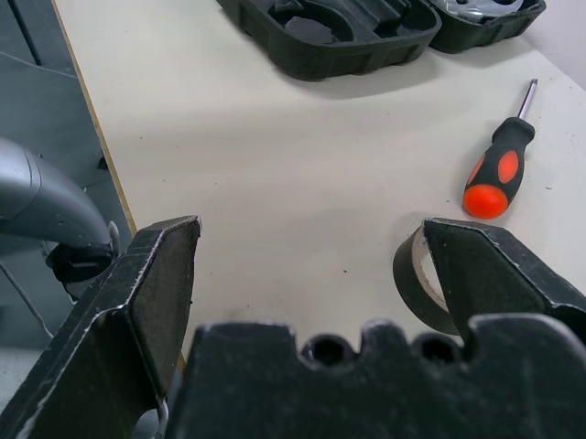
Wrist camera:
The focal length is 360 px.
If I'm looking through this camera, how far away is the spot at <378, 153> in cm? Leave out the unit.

21.4

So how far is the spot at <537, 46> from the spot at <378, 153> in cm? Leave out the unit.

27.4

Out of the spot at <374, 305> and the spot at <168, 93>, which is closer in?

spot at <374, 305>

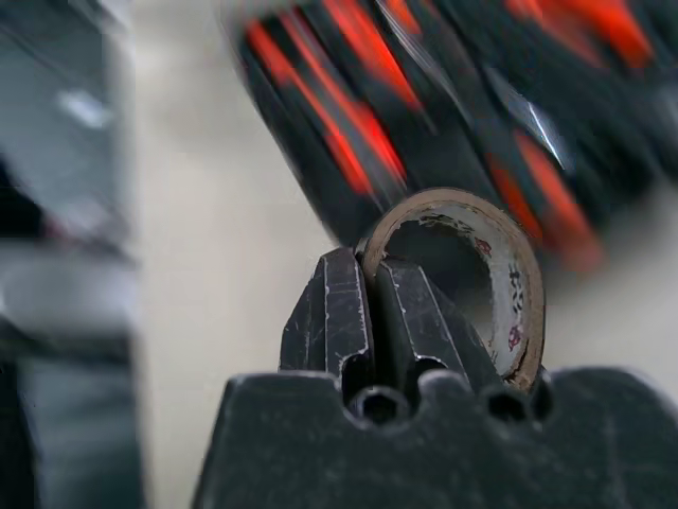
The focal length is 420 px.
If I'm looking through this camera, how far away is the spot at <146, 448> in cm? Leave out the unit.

16.6

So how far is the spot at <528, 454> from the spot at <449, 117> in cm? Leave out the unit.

18.3

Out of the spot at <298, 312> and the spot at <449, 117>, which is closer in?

spot at <298, 312>

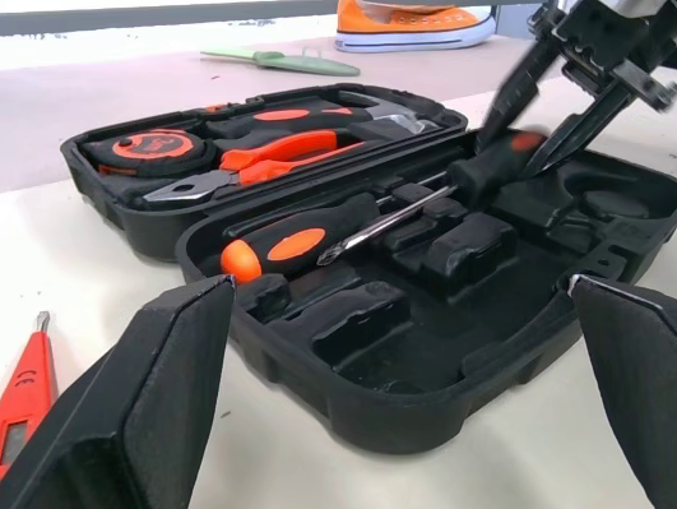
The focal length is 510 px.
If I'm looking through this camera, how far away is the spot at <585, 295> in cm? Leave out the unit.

9.6

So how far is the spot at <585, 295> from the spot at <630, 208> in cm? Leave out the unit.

19.1

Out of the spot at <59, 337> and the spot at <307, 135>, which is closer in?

spot at <59, 337>

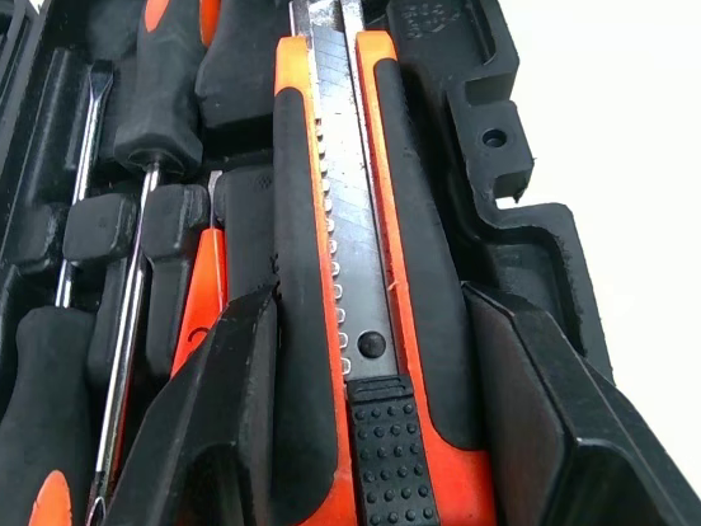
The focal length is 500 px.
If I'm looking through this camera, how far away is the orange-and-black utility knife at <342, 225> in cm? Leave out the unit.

11.2

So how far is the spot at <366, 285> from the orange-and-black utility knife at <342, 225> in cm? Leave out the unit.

1.5

